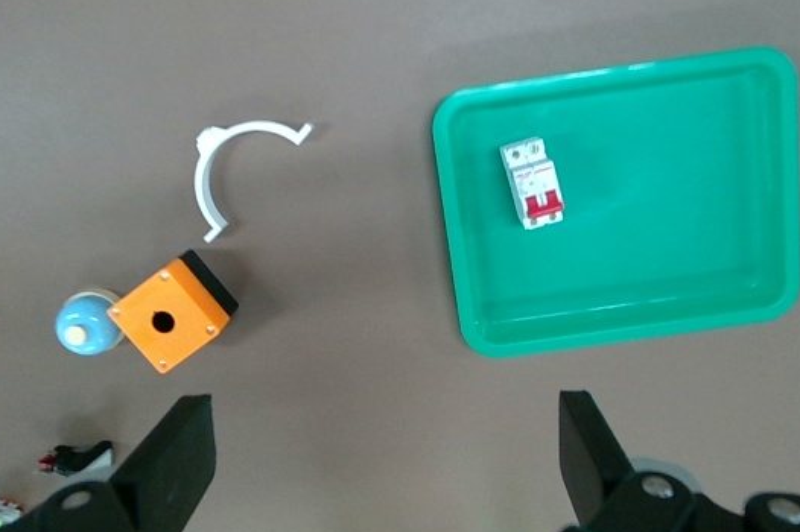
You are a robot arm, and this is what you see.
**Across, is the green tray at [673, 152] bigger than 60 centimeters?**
Nope.

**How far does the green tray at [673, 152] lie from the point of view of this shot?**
0.565 meters.

